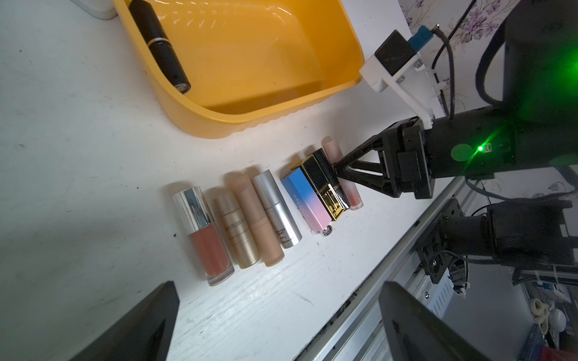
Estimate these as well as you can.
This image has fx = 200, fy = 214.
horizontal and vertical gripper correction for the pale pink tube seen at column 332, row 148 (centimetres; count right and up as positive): (+6.1, +0.2)
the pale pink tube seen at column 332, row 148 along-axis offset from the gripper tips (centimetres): 18.7
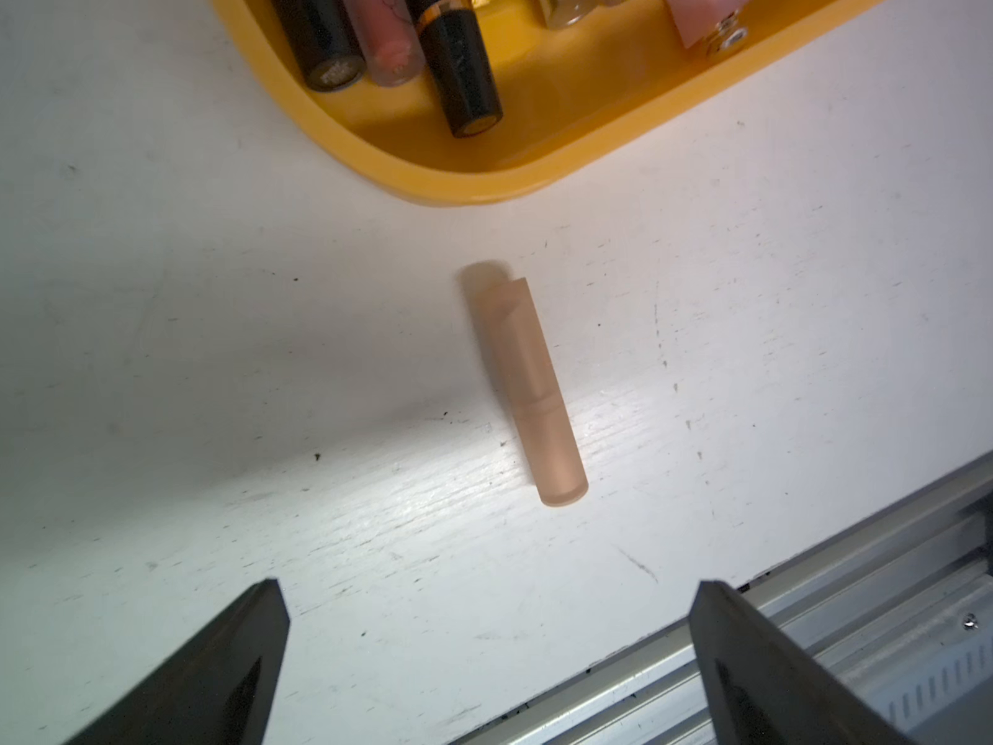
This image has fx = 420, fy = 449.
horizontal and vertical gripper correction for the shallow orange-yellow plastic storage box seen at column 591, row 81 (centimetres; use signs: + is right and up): (+3.4, +10.7)
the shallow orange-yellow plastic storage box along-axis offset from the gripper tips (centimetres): 12.8
